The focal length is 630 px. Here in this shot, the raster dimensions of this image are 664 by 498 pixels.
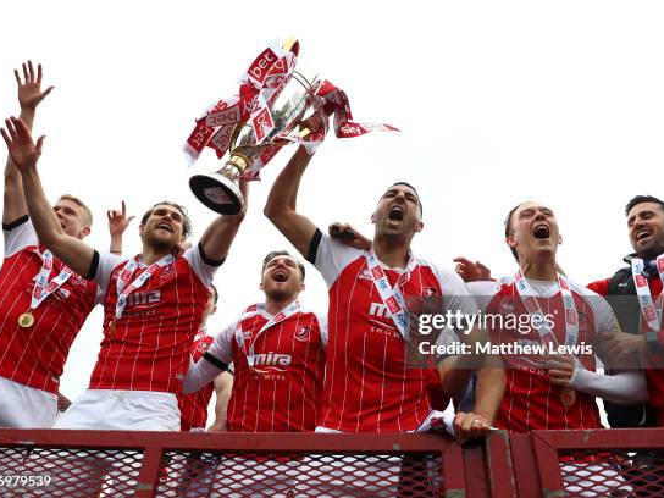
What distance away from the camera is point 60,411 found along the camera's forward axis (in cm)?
671

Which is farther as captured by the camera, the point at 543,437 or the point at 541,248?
the point at 541,248

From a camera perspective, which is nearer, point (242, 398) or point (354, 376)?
point (354, 376)

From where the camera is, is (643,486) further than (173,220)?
No

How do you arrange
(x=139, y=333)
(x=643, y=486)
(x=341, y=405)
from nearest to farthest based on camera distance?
(x=643, y=486)
(x=341, y=405)
(x=139, y=333)

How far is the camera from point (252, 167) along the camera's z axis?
389 cm

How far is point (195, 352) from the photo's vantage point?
18.1 feet

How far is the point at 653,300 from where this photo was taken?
11.5 feet

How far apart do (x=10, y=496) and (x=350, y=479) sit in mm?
1217

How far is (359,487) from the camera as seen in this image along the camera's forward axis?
2.16 meters

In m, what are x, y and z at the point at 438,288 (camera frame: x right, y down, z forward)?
(0.64, 0.24, 3.79)

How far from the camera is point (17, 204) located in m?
4.67

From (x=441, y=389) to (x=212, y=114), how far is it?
7.21 feet

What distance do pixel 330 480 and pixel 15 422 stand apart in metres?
2.63

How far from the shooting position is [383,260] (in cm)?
392

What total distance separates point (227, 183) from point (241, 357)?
158 centimetres

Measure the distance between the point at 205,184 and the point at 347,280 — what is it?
3.21ft

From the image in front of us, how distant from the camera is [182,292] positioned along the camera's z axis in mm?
4066

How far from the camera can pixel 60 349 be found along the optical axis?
4311mm

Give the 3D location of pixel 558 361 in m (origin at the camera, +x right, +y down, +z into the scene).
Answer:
(1.19, 0.59, 3.33)

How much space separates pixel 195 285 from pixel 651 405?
2753 millimetres

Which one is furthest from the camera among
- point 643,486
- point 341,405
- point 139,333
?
point 139,333

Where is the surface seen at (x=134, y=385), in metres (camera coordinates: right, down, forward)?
(-1.16, 0.80, 3.74)
